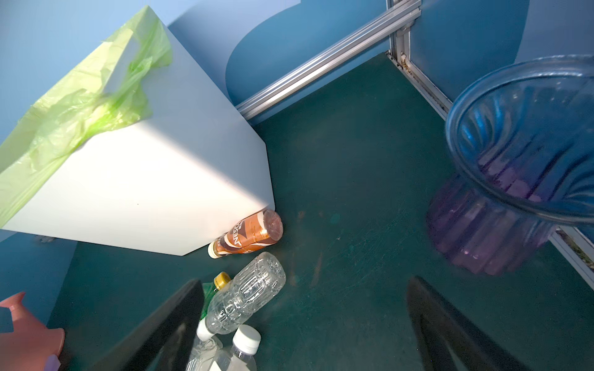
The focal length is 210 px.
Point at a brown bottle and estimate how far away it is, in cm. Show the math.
Location: (256, 232)
Edges: (239, 222), (250, 252)
Size in the image = √((250 − 239)² + (252 − 222)²) = 32 px
Actual size ≈ 5.4 cm
Distance = focal length × actual size / size in the image = 210 × 5.4 / 32 = 35.4 cm
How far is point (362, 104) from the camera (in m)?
0.45
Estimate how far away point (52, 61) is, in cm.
38.1
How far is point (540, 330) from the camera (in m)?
0.22
